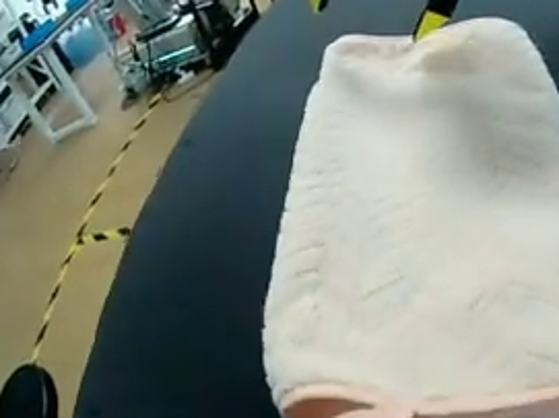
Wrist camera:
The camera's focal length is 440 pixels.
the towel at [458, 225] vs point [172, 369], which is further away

Point [172, 369].

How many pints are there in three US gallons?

There are 24 US pints in three US gallons.

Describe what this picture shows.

A white, towel-like cloth lies on a dark surface, with yellow and black striped tape on a tan floor and lab-like equipment in the background.

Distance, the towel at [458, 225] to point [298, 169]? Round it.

11 cm.

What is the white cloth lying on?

The white cloth is lying on a dark surface.

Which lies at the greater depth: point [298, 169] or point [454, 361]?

Point [298, 169].

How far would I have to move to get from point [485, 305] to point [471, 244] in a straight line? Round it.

4 cm.

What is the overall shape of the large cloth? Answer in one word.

Rectangular

